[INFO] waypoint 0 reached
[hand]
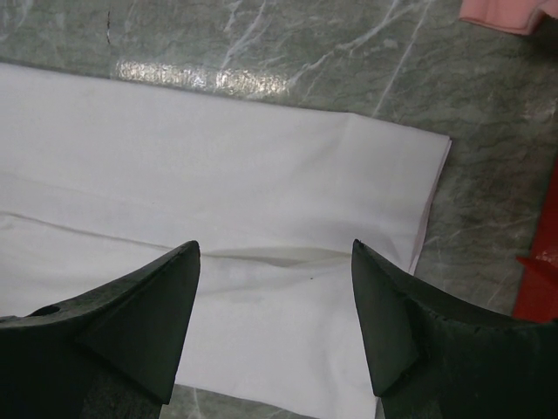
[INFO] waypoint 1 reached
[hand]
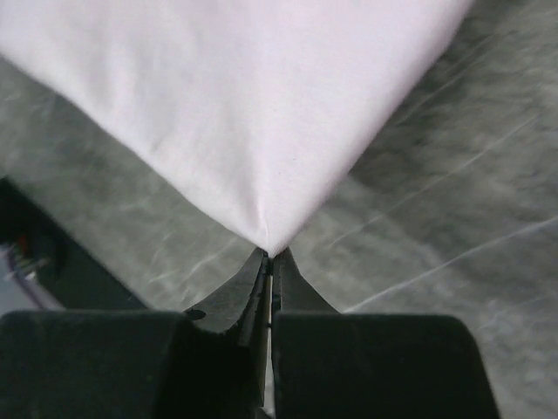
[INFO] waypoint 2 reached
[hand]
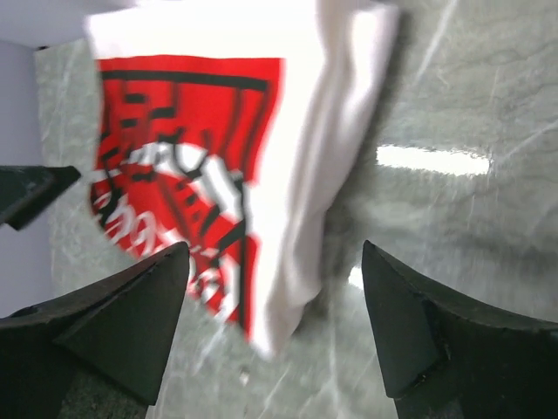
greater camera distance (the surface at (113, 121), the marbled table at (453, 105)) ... the surface at (113, 121)
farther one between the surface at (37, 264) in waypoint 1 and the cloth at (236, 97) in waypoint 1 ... the surface at (37, 264) in waypoint 1
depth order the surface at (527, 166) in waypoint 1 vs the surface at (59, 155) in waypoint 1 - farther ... the surface at (59, 155) in waypoint 1
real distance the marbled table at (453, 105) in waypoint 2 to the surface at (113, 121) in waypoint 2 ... 274 mm
